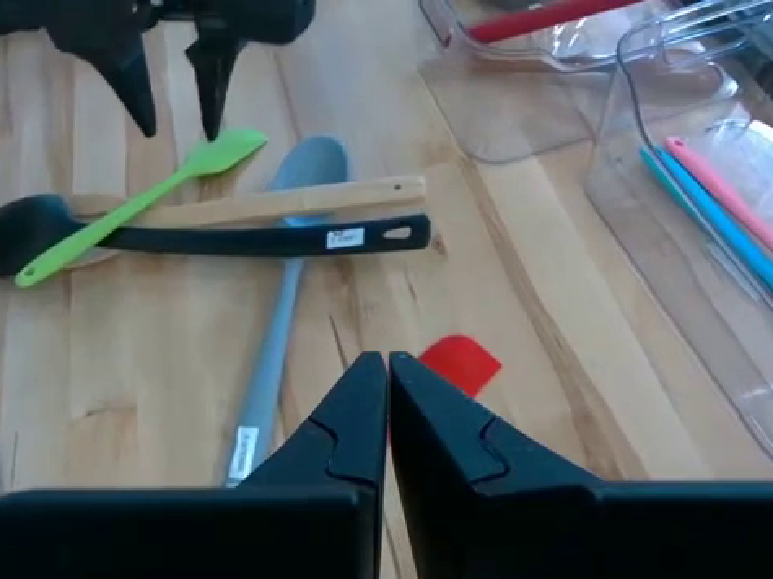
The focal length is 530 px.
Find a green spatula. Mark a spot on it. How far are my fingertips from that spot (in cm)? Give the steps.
Where the fingertips would meet: at (394, 379), depth ≈ 10.9 cm
Green spatula: at (222, 153), depth ≈ 41.2 cm
Ahead = object depth - fingertip depth = 41.2 - 10.9 = 30.3 cm
Right of the fingertips ≈ -10.5 cm
Down from the fingertips ≈ -12.3 cm
Distance = √(ahead² + right² + down²) = √(30.3² + (-10.5)² + (-12.3)²) = 34.3 cm
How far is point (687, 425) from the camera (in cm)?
29.2
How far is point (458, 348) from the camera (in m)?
0.323
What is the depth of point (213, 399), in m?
0.327
